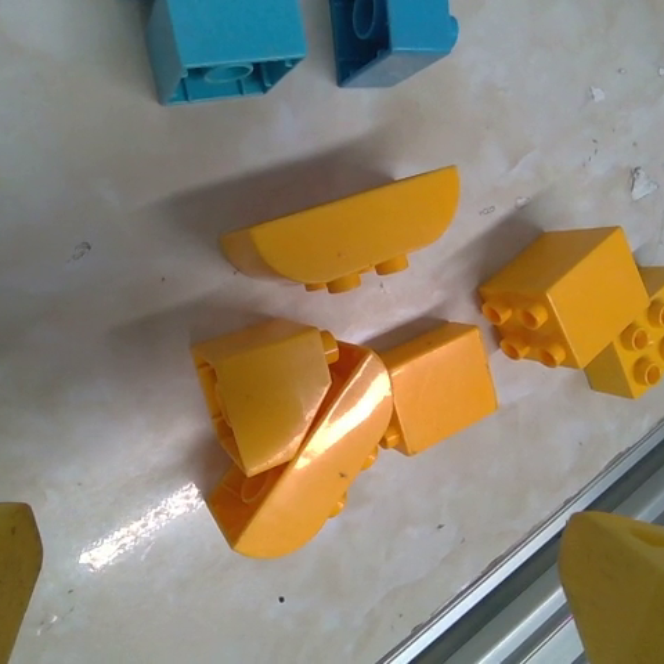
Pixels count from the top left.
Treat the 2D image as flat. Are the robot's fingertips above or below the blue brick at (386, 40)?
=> below
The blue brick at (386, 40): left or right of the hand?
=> right
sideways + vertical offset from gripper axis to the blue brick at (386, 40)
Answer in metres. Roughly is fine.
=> right: 0.02 metres, up: 0.08 metres
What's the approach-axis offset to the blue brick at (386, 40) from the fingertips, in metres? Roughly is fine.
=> about 0.09 metres
